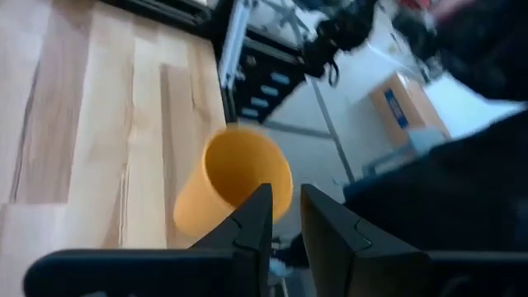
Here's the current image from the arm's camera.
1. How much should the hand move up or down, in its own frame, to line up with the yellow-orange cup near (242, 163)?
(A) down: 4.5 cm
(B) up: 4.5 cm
(A) down: 4.5 cm
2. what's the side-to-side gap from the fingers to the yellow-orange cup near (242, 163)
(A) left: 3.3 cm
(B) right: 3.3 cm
(A) left: 3.3 cm
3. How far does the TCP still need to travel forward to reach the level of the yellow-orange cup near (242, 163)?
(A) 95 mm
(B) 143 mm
(B) 143 mm
